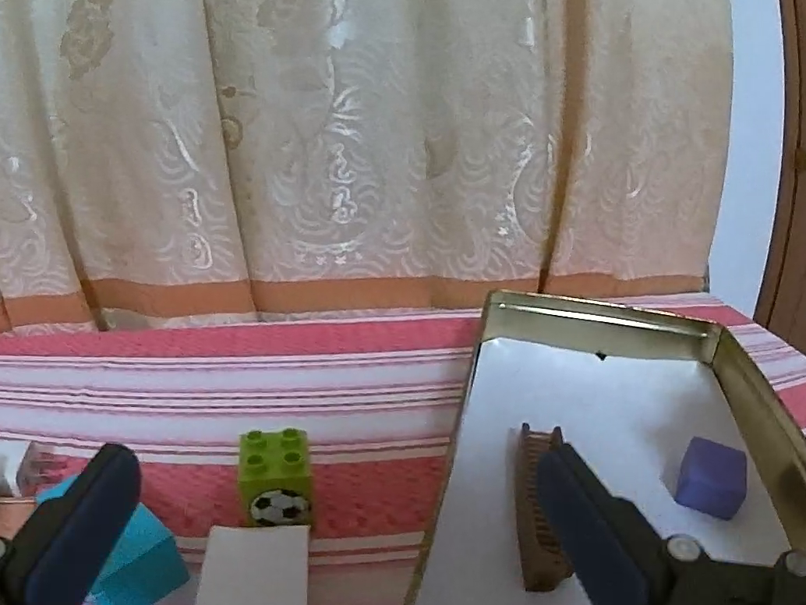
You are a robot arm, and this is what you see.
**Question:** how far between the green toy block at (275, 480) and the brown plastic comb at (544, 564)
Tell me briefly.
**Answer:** 4.6 inches or so.

